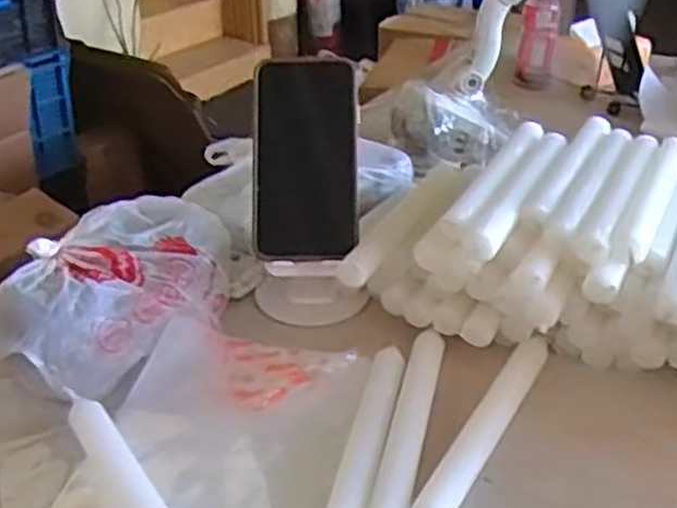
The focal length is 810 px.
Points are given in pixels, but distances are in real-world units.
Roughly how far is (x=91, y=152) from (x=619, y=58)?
1789mm

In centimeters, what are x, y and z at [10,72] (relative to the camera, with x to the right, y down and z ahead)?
(-81.5, -45.0, 201.5)

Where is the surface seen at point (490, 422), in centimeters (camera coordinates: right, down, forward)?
(9.9, 10.9, 52.9)

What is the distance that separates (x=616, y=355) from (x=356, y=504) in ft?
0.801

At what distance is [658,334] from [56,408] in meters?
0.421

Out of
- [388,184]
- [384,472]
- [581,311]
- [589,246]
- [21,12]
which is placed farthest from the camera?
[21,12]

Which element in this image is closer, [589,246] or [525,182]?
[589,246]

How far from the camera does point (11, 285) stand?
564mm

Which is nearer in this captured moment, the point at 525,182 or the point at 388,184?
the point at 525,182

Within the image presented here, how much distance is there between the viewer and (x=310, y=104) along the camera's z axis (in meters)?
0.653

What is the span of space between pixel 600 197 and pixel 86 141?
2128 mm

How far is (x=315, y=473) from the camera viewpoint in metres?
0.495

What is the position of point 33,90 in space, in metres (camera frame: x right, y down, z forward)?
(-0.778, -0.418, 2.067)

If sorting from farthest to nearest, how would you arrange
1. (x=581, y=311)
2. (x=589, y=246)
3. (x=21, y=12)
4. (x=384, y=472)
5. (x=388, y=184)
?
(x=21, y=12) → (x=388, y=184) → (x=581, y=311) → (x=589, y=246) → (x=384, y=472)

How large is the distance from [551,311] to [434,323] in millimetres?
101

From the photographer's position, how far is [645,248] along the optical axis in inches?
21.37

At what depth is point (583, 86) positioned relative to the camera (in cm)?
116.7

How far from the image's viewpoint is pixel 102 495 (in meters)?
0.488

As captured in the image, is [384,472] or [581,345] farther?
[581,345]

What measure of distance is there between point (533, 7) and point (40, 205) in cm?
109.2

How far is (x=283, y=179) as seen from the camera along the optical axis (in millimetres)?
642

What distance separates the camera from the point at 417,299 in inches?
24.73

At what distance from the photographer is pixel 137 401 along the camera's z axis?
22.26 inches
